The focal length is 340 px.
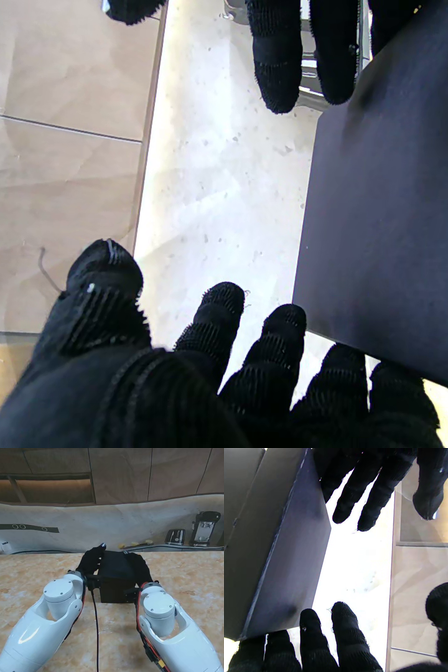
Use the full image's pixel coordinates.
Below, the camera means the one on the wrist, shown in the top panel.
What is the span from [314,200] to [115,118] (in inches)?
13.41

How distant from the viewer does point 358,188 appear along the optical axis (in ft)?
0.49

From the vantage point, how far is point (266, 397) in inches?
4.05

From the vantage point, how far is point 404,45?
0.450 ft

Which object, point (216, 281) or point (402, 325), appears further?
point (216, 281)

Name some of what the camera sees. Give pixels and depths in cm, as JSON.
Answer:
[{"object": "box", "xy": [404, 204], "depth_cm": 11.4}]

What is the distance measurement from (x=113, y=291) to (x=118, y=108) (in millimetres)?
430

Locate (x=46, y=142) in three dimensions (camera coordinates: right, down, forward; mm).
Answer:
(-212, -97, 408)

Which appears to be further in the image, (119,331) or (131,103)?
(131,103)

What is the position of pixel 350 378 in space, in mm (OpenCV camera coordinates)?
(42, 51, 112)

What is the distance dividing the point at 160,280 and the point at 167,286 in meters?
0.01

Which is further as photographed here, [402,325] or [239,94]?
[239,94]

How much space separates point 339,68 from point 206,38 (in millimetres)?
427

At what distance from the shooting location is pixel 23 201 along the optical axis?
1.244 feet

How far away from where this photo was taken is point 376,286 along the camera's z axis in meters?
0.12

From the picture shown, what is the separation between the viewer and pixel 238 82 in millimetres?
508

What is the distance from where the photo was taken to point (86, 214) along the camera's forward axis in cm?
39.3

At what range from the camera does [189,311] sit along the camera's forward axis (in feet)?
1.25
